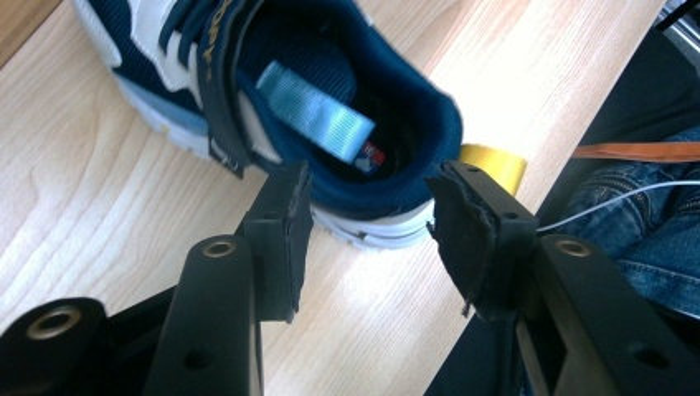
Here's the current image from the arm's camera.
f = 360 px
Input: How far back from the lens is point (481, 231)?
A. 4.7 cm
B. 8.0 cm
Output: B.
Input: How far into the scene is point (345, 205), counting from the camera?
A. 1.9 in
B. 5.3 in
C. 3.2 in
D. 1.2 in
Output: B.
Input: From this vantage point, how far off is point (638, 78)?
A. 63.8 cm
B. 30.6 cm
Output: B.
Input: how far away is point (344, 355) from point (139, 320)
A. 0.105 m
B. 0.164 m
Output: B.
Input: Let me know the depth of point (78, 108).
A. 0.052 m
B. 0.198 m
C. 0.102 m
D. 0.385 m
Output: B.
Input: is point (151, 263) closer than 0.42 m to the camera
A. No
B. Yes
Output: B.
